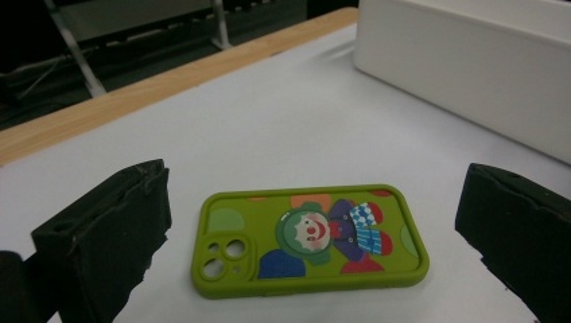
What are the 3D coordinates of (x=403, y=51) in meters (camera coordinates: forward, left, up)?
(0.304, -0.125, 0.115)

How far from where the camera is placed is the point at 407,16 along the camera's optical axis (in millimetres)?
282

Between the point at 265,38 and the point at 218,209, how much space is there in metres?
0.360

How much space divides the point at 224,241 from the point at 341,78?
250 mm

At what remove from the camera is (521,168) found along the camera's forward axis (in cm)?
25.1

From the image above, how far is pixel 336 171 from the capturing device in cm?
25.1

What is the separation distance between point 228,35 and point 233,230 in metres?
1.971

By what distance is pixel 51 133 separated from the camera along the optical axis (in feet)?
1.036

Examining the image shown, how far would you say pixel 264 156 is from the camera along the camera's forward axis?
26.4 centimetres

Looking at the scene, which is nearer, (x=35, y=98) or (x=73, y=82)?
(x=35, y=98)

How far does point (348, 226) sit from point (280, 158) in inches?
3.61

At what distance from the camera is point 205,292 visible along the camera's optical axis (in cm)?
17.4

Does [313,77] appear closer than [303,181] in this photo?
No

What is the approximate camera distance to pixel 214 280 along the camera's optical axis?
175 mm

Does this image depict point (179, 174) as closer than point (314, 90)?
Yes

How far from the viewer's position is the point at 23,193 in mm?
236

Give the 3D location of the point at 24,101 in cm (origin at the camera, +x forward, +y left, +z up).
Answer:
(141.4, 126.8, 29.2)
